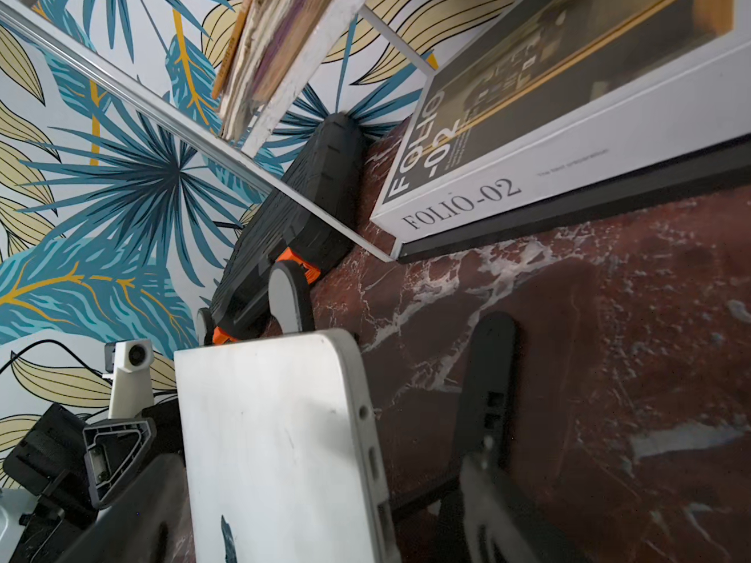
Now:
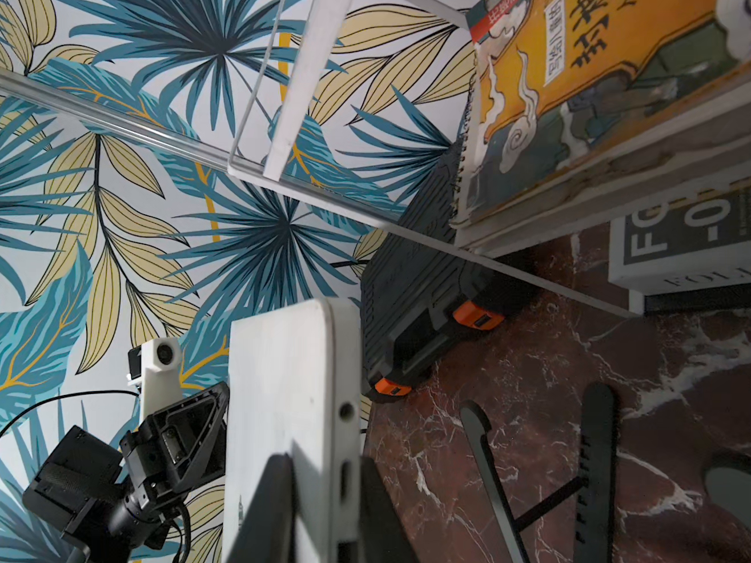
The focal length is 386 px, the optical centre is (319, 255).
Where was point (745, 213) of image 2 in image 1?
[453, 153]
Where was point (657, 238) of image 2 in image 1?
[405, 181]
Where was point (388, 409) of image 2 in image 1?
hidden
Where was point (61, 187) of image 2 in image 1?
out of view
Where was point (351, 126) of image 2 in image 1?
hidden
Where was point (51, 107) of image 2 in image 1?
out of view
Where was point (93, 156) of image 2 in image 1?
out of view
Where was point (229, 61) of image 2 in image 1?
out of view
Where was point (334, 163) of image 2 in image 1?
hidden
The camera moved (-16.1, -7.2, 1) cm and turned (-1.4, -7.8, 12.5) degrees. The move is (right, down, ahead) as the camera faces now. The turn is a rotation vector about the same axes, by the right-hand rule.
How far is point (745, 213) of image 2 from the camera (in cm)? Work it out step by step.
Match in image 1: (453, 153)
Lens distortion: small
Corrected for the turn = (453, 153) rotated by (1.4, 7.8, -12.5) degrees = (487, 103)
Disparity in x = 487 - 745 = -258 px
Pixels from centre = 487 - 319 = 168 px
Depth = (focal length * move right - pixels from centre * move ahead) / disparity = (386 * (-16.1) - 168 * 1) / (-258) = (-6214.6 - 168) / (-258) = -6382.6 / (-258) = 24.7 cm
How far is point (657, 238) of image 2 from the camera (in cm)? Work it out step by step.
Match in image 1: (405, 181)
Lens distortion: small
Corrected for the turn = (405, 181) rotated by (1.4, 7.8, -12.5) degrees = (442, 145)
Disparity in x = 442 - 657 = -215 px
Pixels from centre = 442 - 319 = 123 px
Depth = (focal length * move right - pixels from centre * move ahead) / disparity = (386 * (-16.1) - 123 * 1) / (-215) = (-6214.6 - 123) / (-215) = -6337.6 / (-215) = 29.5 cm
